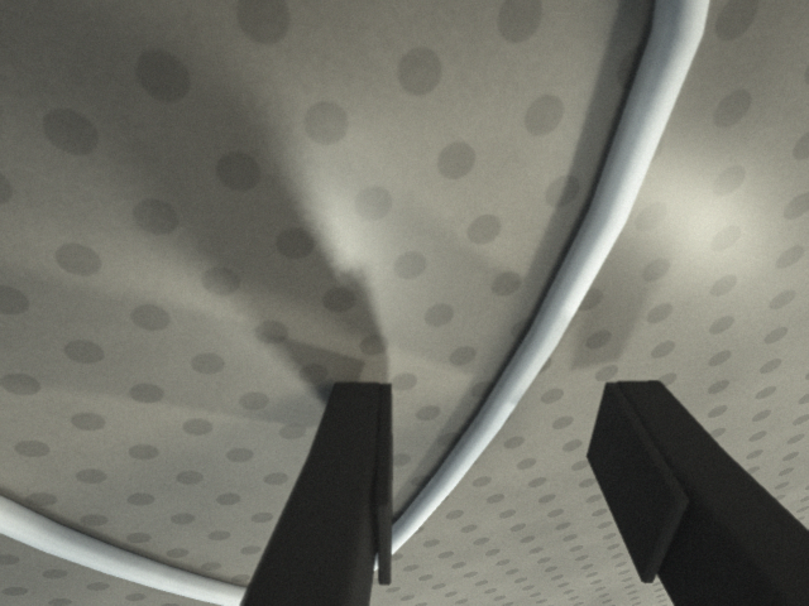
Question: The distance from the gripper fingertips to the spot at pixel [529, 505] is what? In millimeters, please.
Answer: Measured at the fingertips, my distance to the spot at pixel [529, 505] is 69 millimeters.

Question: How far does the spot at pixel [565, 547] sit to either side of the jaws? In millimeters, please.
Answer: The arm's lateral step to align the jaws with the spot at pixel [565, 547] is 43 millimeters right.

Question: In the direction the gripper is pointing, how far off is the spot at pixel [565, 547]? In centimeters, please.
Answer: The approach depth from the fingertips to the spot at pixel [565, 547] is about 3.9 centimeters.

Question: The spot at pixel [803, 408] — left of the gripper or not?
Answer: Nope.

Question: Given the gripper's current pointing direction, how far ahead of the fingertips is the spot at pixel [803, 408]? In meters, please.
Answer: To be level with the spot at pixel [803, 408], the gripper must still advance 0.034 meters.

